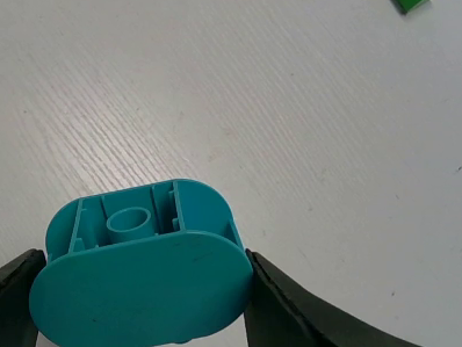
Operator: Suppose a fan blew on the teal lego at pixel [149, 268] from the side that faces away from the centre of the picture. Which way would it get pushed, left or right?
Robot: Right.
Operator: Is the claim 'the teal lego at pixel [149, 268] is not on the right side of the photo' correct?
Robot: Yes.
